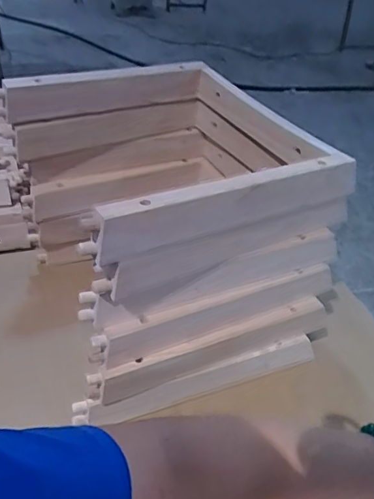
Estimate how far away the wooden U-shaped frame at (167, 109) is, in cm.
50.2
